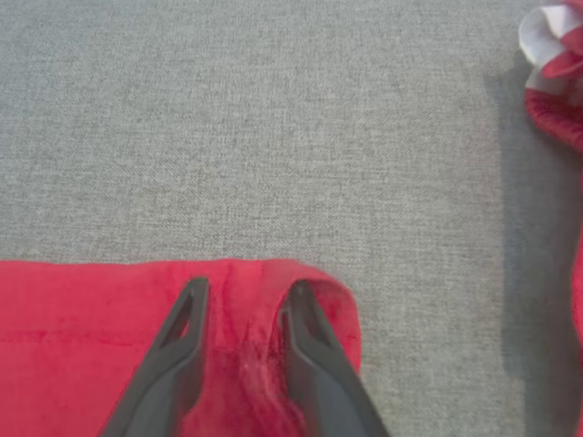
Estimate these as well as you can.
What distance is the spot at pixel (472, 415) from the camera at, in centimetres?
10.7 centimetres

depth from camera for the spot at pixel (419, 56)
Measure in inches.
6.4 inches

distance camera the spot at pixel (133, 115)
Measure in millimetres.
144 millimetres

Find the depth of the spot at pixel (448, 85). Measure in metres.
0.156 metres

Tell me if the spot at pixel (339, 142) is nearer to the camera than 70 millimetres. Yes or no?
no

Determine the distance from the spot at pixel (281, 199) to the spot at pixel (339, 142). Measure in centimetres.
2.9 centimetres

